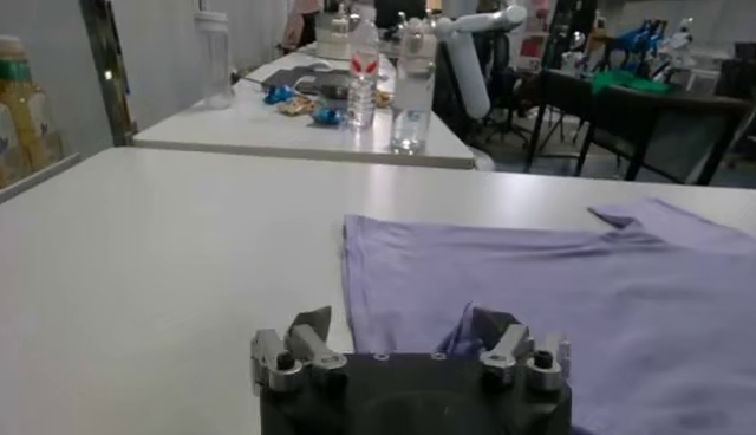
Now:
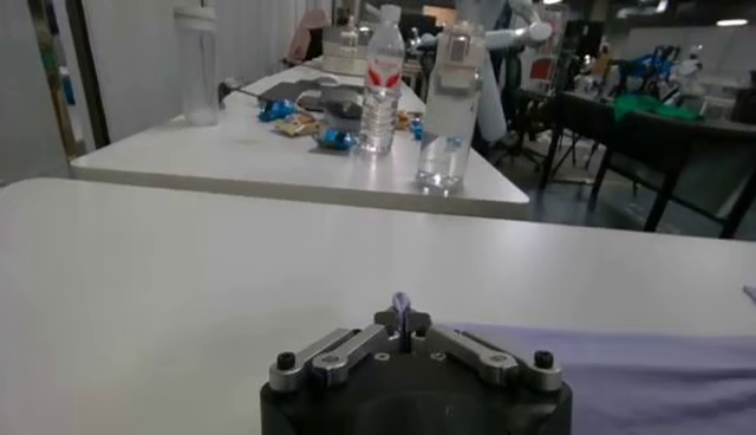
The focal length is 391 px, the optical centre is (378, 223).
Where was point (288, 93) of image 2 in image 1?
[287, 80]
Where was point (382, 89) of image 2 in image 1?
[362, 75]
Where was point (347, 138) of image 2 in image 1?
[337, 115]
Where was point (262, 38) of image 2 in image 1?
[257, 24]
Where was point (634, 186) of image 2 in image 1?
[618, 159]
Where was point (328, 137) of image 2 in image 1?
[322, 115]
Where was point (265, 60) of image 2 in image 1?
[260, 47]
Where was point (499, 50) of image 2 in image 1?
[478, 32]
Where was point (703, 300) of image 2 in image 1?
[572, 212]
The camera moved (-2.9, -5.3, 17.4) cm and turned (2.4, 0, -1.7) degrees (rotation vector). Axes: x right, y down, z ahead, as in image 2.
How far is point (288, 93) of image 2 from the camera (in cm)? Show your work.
Same point in image 1: (287, 80)
Lens distortion: small
Without the rotation = (287, 80) rotated by (-2.4, 0, 1.7) degrees = (292, 96)
Shift in x = 292 - 288 = 4 px, too small to triangulate
Estimated depth ≈ 106.0 cm
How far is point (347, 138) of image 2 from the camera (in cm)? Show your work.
Same point in image 1: (337, 115)
Lens distortion: small
Without the rotation = (337, 115) rotated by (-2.4, 0, 1.7) degrees = (340, 131)
Shift in x = 340 - 347 = -7 px, too small to triangulate
Estimated depth ≈ 65.6 cm
